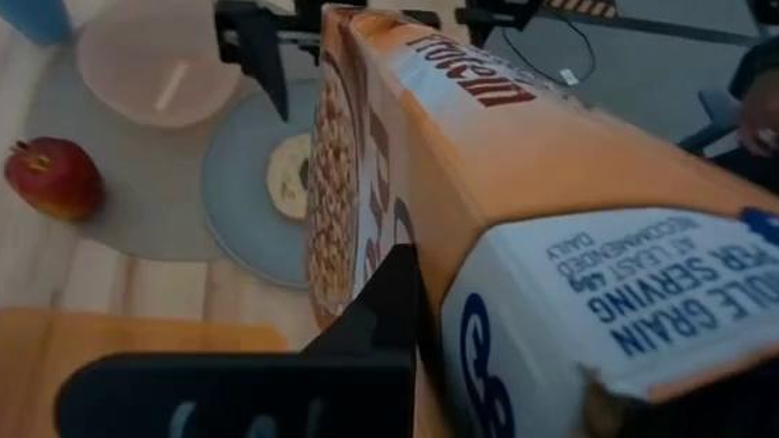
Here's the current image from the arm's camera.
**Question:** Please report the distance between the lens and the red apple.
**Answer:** 42.5 cm

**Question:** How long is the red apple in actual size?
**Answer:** 9.6 cm

